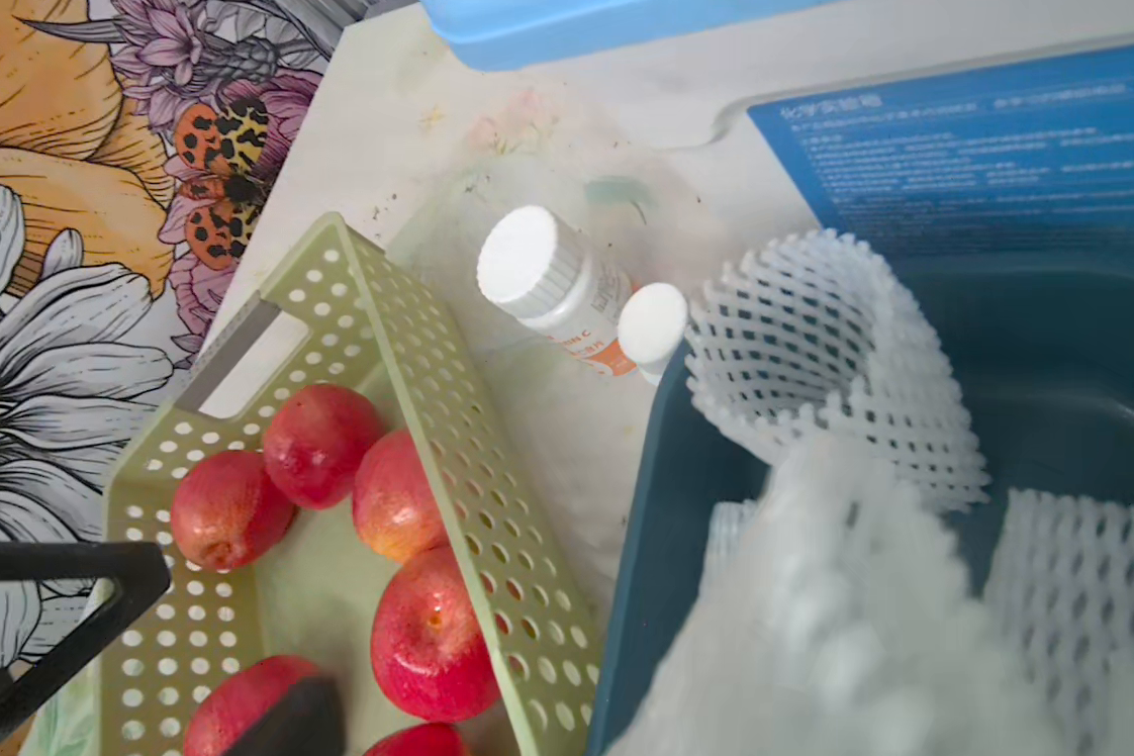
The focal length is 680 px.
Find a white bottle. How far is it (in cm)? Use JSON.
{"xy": [546, 277], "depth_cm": 26.2}
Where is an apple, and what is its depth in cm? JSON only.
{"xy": [432, 648], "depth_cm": 25.3}
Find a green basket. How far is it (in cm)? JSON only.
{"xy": [364, 290], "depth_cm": 31.7}
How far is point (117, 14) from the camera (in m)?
0.55
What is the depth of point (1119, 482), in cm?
20.2
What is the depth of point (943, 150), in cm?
18.2
